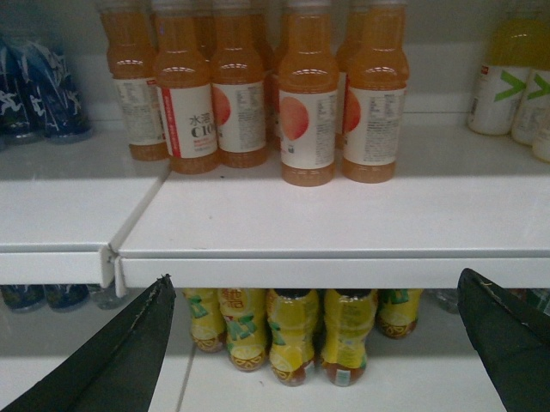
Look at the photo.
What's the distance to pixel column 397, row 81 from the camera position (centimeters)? 34.4 cm or so.
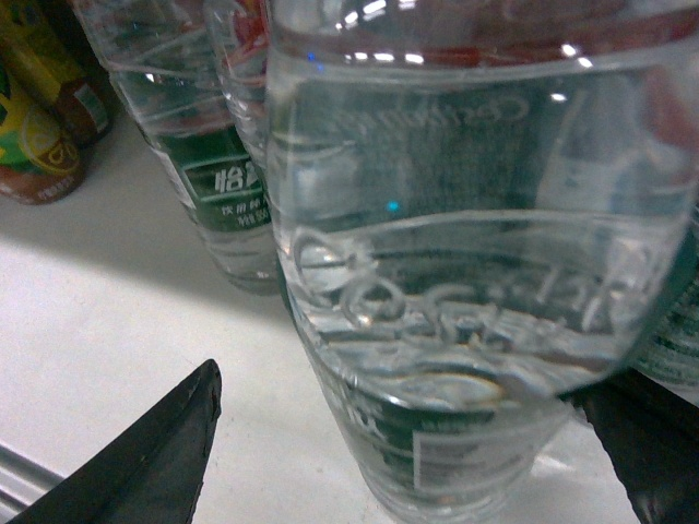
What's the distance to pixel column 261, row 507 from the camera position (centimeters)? 18.8 cm or so.
